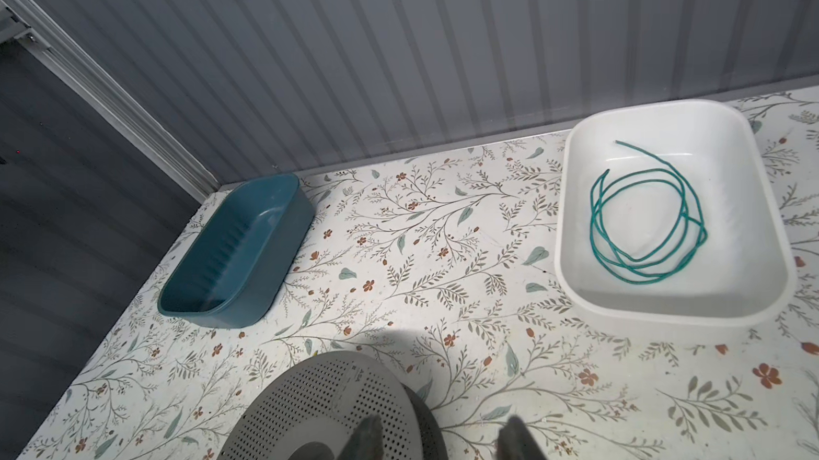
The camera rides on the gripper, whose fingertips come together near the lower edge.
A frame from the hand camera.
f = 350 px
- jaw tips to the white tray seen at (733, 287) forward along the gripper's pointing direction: 191 mm
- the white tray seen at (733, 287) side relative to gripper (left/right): Right
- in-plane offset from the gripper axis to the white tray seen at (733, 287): 259 mm to the right / 89 mm down
